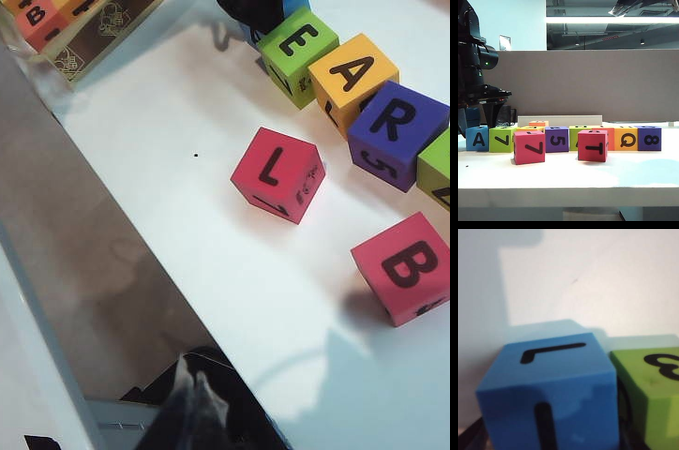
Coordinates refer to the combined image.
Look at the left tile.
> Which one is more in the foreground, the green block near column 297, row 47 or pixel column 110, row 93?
green block near column 297, row 47
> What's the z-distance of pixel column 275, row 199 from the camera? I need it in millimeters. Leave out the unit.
315
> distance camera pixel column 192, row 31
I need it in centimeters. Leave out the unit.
47.7
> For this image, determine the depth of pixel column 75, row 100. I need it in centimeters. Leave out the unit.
51.1
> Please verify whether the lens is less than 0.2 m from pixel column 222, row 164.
nope
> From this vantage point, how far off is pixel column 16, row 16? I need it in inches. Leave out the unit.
20.8
